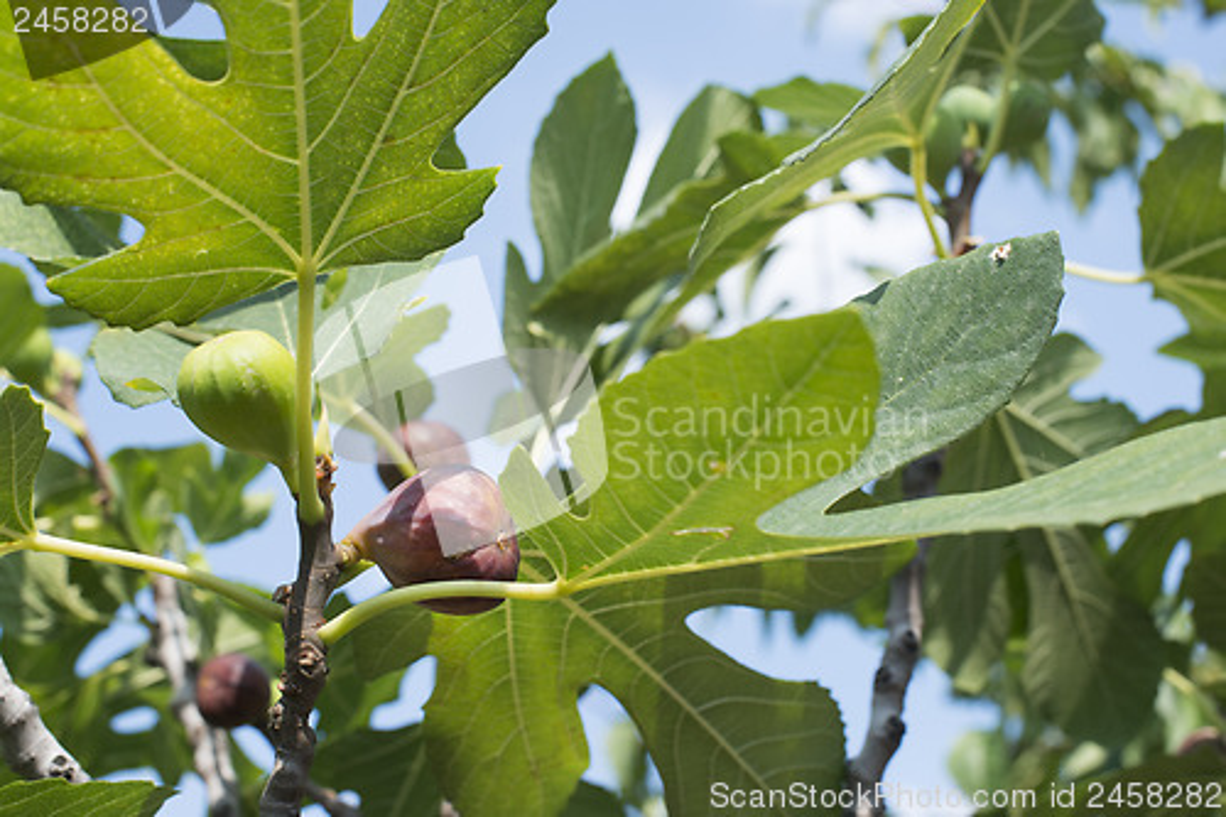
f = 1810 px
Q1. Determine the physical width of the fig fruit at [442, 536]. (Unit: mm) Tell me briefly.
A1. The breadth of the fig fruit at [442, 536] is about 44mm.

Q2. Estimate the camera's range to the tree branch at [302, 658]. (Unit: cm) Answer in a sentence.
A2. The tree branch at [302, 658] appears at a camera distance of 53.4cm.

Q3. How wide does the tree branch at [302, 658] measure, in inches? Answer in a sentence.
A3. The width across the tree branch at [302, 658] works out to 0.5in.

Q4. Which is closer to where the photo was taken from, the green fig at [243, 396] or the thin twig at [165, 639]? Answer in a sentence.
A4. When the green fig at [243, 396] and the thin twig at [165, 639] are compared by distance to the camera, the closer is the green fig.

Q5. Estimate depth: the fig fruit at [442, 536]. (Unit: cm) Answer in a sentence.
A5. The estimated depth of the fig fruit at [442, 536] from the camera is 54.5cm.

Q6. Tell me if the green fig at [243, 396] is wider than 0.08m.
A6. No.

